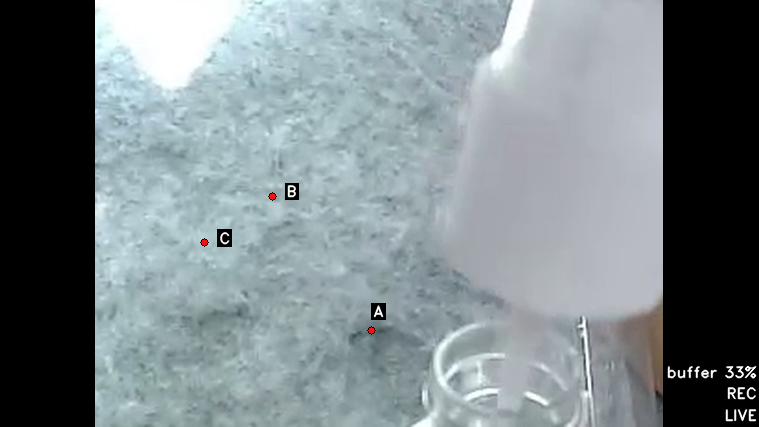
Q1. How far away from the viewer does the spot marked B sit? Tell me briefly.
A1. Looks like 11.8 inches.

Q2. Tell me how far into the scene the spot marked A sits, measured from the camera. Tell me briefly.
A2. 10.5 inches or so.

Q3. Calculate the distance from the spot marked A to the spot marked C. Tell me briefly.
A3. Roughly 2.5 inches in a straight line.

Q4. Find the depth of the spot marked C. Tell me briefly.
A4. Roughly 11.1 inches from the viewpoint.

